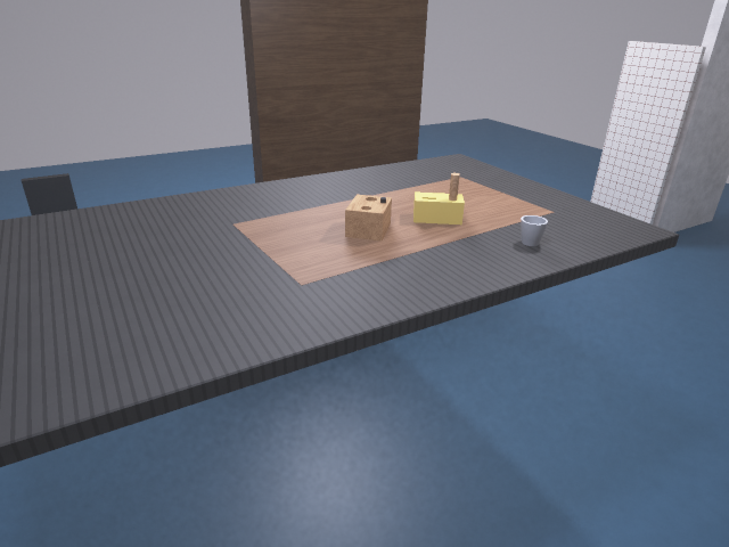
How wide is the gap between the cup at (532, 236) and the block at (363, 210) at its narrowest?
Approx. 25.4cm.

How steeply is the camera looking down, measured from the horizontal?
Approx. 28 deg.

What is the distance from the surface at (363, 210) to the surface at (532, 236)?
Approx. 32.1cm.

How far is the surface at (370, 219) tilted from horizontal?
Approx. 90 deg.

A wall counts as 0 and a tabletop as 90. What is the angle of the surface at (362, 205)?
Approx. 87 deg.

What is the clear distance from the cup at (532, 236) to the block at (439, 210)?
Approx. 12.0cm.

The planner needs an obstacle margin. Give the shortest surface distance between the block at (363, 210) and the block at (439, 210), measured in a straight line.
Approx. 4.8cm.

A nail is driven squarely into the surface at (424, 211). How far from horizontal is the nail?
Approx. 0 deg.

